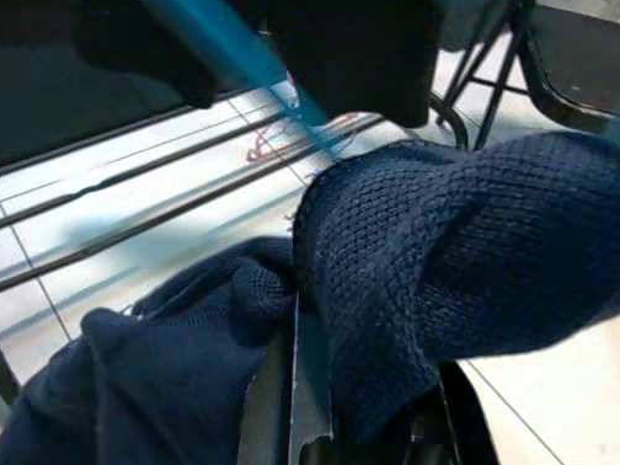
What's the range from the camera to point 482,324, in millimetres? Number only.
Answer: 62
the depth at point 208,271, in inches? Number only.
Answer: 5.4
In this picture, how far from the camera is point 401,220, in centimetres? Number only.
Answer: 6.6
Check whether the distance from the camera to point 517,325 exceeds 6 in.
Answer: no
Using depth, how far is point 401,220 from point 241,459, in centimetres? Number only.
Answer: 3.7
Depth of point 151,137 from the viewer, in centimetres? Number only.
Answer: 112.5
